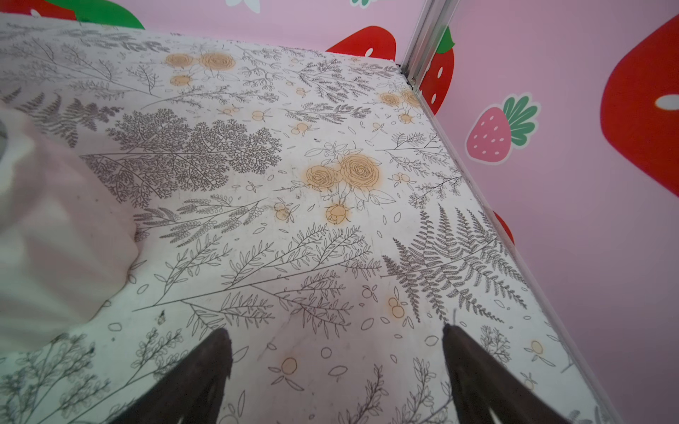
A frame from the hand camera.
- Length of the straight line joining the white ribbed pot @ <55, 238> and the spot at pixel <278, 45>? (Unit: millimetres) Leave out the unit.
= 357
- Length of the straight line joining the spot at pixel <370, 24> and the spot at pixel <586, 182>? (Unit: millimetres) Leave out the unit.
= 328
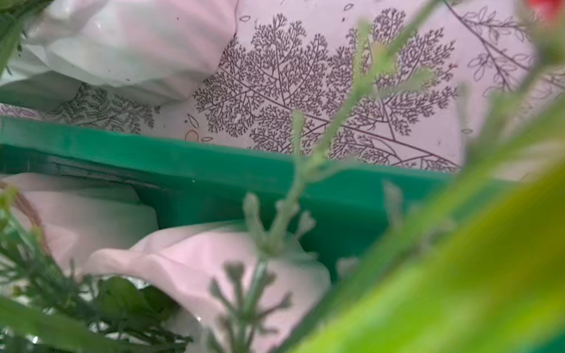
- Length of the straight line joining the spot at pixel <245, 123> and the spot at pixel <437, 77>? (Unit: millimetres) Leave out the unit.
= 87
- Length of the straight line joining the spot at pixel <392, 0> and the spot at pixel <455, 66>? (Unit: millimetres) Leave out the unit.
= 38
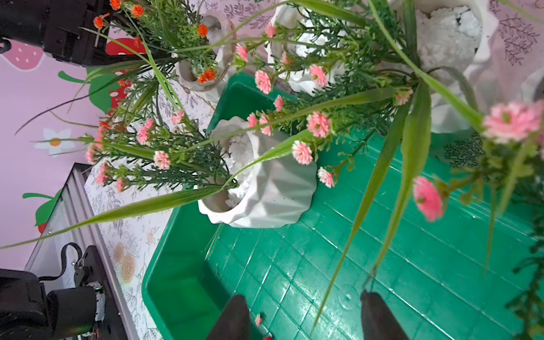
- Length of the straight line joining the white ribbed pot @ <268, 193> and the spot at pixel <432, 57>? (Unit: millimetres) Leave out the unit.
= 152
- Length of the straight line joining the spot at pixel <8, 262> and the spot at pixel <252, 266>? (Unit: millimetres) Leave out the unit.
= 708
